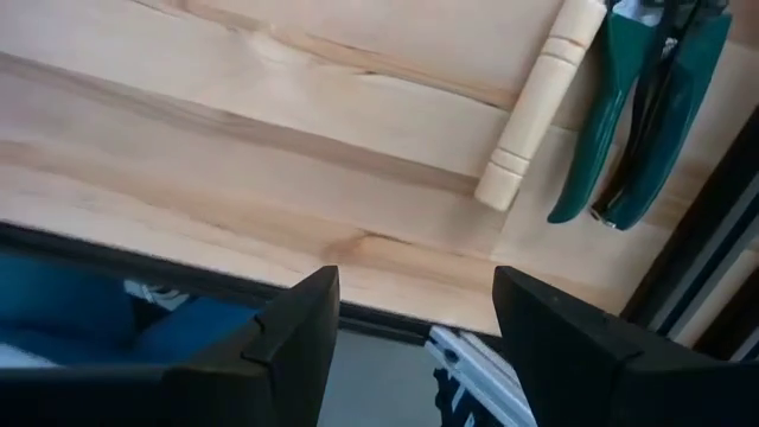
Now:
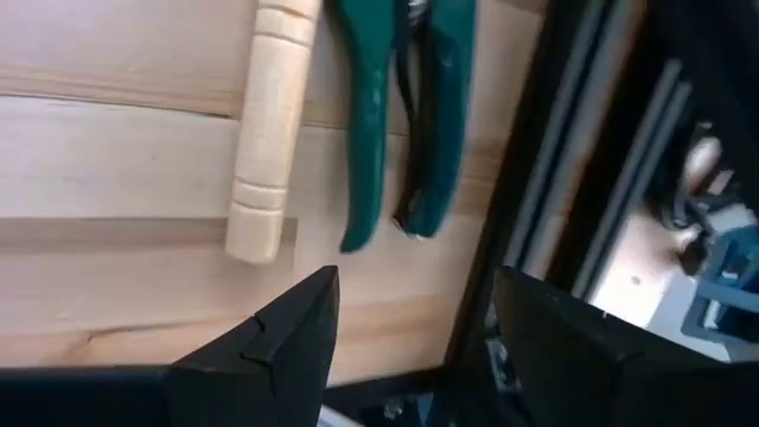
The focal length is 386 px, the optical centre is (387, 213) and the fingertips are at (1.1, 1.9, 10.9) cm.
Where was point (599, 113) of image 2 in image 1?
out of view
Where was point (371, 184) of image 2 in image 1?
[586, 176]
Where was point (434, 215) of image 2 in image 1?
[631, 212]
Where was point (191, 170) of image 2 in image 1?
[464, 139]
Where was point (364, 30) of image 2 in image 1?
[621, 58]
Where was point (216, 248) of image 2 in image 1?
[459, 197]
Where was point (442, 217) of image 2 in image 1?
[637, 218]
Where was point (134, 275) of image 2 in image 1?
[403, 201]
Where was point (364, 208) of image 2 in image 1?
[576, 193]
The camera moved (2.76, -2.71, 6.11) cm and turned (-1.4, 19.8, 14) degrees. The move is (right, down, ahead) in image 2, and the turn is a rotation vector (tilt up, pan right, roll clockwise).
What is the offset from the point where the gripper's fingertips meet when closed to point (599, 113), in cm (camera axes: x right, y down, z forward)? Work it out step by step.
In image 1: out of view, so can't triangulate
Depth ≈ 17.1 cm
Right of the camera = (x − centre x) × depth / focal length = (599 − 387) × 17.1 / 386 = 9.4 cm
Down from the camera = (y − centre y) × depth / focal length = (113 − 213) × 17.1 / 386 = -4.4 cm
From the fingertips = (right, down, depth) − fingertips = (9.4, -4.4, 17.1) − (1.1, 1.9, 10.9) = (8.3, -6.3, 6.2) cm
Would closing now pinch that exact spot? no
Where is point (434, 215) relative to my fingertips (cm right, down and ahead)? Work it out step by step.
In image 1: (631, 212)
Lens distortion: small
Corrected for the turn = (631, 212) rotated by (1.4, -19.8, -14) degrees = (467, 167)
Disparity in y = 167 − 215 = -48 px
Pixels from centre = 167 − 213 = -46 px
Depth = (focal length × move down − pixels from centre × move ahead) / disparity = (386 × (-2.71) − (-46) × 6.11) / (-48) = (-1046.06 − (-281.06)) / (-48) = -765 / (-48) = 15.9 cm
Right of the camera = (x − centre x) × depth / focal length = (434 − 387) × 15.9 / 386 = 1.9 cm
Down from the camera = (y − centre y) × depth / focal length = (215 − 213) × 15.9 / 386 = 0.1 cm
From the fingertips = (right, down, depth) − fingertips = (1.9, 0.1, 15.9) − (1.1, 1.9, 10.9) = (0.8, -1.8, 5.0) cm
Would closing now pinch that exact spot? no
